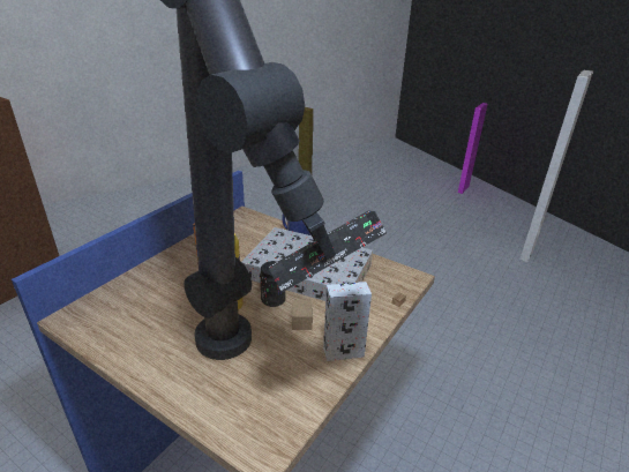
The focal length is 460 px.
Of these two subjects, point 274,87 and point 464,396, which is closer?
point 274,87

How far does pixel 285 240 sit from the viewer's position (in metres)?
1.34

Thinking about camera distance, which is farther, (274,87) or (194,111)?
(194,111)

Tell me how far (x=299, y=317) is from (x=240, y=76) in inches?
25.49

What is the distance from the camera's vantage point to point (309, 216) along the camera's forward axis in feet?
2.16

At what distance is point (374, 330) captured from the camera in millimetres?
1107

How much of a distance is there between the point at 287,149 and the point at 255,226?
91.7 cm

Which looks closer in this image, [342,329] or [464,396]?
[342,329]

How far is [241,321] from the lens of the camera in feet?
3.51

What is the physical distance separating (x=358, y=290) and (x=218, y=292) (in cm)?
28.3

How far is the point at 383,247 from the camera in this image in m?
2.92

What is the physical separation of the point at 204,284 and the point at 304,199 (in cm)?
36.9

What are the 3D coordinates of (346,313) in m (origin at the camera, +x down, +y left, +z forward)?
(0.160, -0.067, 0.954)

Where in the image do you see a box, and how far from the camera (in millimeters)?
(316, 257), 692 millimeters

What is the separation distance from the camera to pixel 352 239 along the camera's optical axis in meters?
0.70

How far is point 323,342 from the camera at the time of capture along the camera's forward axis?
1.04m

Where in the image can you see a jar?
(270, 287)

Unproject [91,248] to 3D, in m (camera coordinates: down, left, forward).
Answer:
(0.033, 0.567, 1.163)

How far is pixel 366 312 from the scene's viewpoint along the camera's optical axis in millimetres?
961
